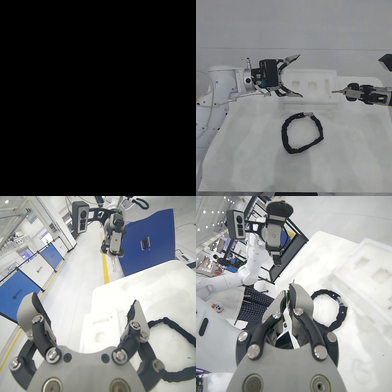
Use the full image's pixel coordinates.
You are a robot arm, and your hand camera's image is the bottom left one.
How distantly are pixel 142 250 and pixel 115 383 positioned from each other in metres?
1.276

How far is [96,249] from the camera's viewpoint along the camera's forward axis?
3451 millimetres

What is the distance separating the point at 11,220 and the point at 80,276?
17.637ft

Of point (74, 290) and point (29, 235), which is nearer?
point (74, 290)

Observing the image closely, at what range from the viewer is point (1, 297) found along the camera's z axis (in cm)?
196.5

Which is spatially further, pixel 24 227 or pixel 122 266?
pixel 24 227

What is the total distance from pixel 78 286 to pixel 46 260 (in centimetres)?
281.2

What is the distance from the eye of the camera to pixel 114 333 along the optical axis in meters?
0.400

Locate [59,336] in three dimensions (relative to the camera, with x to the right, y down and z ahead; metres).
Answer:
(-0.624, 0.693, 1.349)

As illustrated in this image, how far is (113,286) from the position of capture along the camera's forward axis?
0.670 m

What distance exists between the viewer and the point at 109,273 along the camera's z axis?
1.929 m

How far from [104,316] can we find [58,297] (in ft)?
6.869

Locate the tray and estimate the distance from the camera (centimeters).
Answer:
[88,329], 46.8 centimeters

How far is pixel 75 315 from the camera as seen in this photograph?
152.5cm

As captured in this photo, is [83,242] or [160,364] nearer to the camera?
[160,364]

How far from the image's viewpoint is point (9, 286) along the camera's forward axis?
221.2 centimetres

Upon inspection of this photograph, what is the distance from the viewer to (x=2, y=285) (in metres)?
2.057

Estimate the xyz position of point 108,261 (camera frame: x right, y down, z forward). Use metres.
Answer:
(0.269, -0.817, 2.309)
